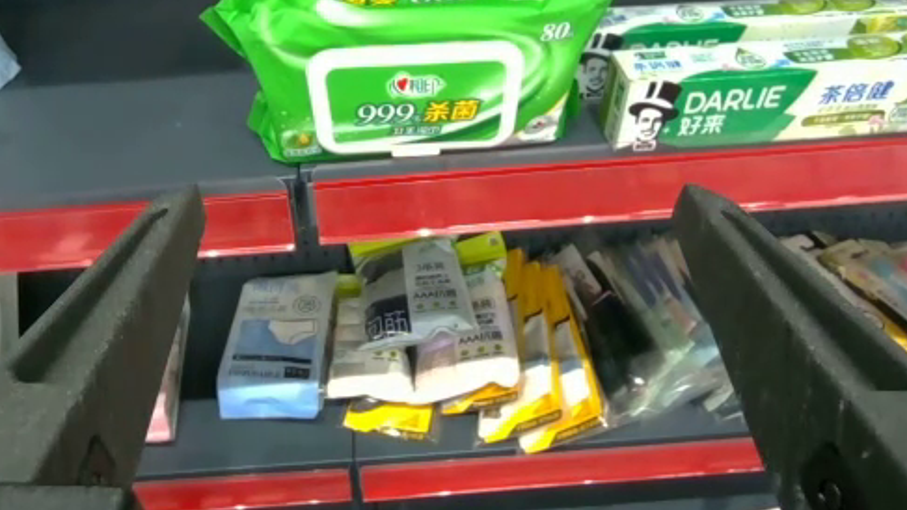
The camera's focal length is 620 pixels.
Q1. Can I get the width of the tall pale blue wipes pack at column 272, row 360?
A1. 11.8 centimeters.

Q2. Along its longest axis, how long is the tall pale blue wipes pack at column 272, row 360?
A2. 17.3 centimeters.

